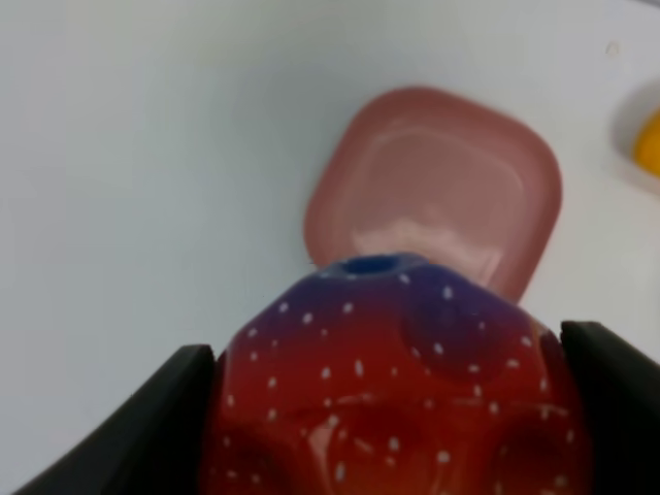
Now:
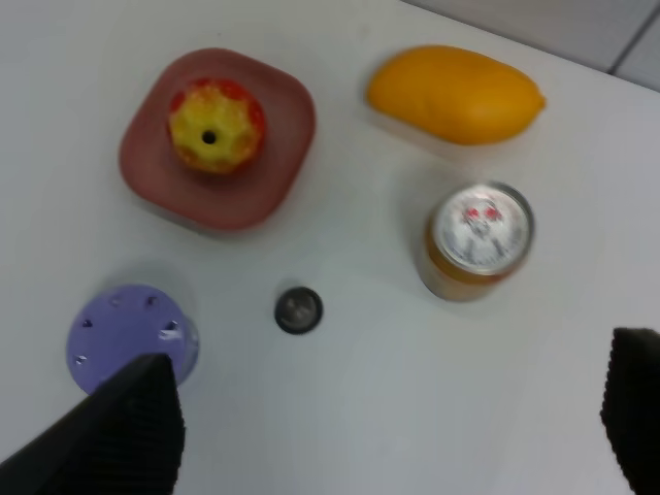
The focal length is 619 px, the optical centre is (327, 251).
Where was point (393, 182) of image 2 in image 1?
out of view
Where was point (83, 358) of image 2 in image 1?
out of view
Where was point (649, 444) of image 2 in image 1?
on the gripper
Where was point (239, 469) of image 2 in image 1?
out of view
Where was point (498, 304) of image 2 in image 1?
out of view
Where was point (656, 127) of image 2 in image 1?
out of view
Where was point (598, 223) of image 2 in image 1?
out of view
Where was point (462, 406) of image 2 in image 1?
out of view
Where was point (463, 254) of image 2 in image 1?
out of view
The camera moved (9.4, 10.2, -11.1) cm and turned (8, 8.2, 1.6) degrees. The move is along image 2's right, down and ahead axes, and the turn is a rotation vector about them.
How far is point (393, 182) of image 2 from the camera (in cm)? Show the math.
Same point in image 1: out of view, so can't triangulate
Depth: about 48.4 cm
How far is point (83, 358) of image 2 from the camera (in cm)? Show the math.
Same point in image 1: out of view, so can't triangulate
Depth: about 38.7 cm
